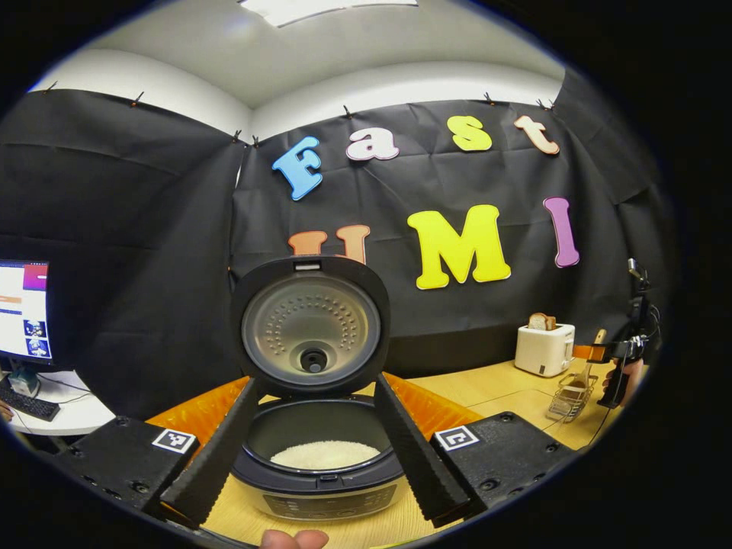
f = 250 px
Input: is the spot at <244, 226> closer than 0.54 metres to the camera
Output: no
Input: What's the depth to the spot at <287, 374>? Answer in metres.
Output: 0.32 metres
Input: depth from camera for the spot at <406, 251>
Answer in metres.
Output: 0.81 metres
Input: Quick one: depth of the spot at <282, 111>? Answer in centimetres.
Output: 141 centimetres
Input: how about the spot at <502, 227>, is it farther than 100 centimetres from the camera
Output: no
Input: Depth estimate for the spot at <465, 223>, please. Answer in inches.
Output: 30 inches
